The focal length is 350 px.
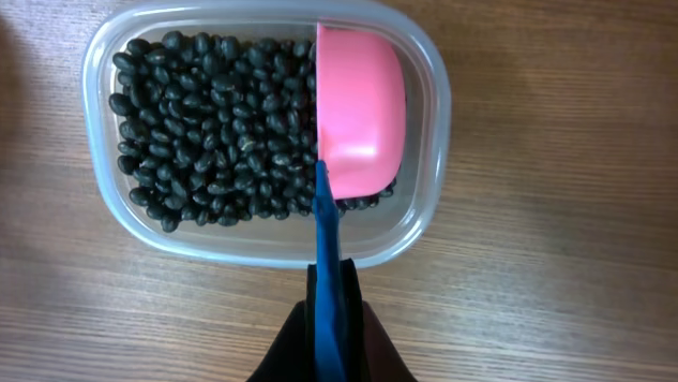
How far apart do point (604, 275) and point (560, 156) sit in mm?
94

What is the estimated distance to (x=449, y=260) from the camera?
244 mm

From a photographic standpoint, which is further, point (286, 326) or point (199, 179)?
point (199, 179)

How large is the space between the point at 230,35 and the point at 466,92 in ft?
0.449

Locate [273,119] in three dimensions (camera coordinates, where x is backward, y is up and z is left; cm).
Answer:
(-16.3, 3.3, 3.1)

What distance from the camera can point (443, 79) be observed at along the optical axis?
143mm

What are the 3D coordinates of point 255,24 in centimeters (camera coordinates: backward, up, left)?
(-14.6, 7.1, 3.6)

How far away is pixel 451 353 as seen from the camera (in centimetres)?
26.8

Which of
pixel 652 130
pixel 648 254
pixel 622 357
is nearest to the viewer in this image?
pixel 652 130

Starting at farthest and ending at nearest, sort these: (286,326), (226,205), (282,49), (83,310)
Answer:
(83,310) > (226,205) > (282,49) > (286,326)

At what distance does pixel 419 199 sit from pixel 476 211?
0.287 feet

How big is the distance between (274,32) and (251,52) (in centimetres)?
1.4

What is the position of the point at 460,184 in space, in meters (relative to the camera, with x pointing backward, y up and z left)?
(-0.227, 0.005, -0.079)

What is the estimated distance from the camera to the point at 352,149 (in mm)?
144

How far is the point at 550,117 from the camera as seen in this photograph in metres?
0.210

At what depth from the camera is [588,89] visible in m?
0.204

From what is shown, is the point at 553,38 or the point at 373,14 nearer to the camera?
the point at 373,14

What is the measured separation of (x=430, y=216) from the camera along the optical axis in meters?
0.164

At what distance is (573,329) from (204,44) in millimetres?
303

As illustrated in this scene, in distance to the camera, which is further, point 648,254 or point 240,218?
point 648,254

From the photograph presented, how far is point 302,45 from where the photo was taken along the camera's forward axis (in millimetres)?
152

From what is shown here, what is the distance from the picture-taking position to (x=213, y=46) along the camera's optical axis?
0.504ft

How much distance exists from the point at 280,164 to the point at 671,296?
0.281 metres
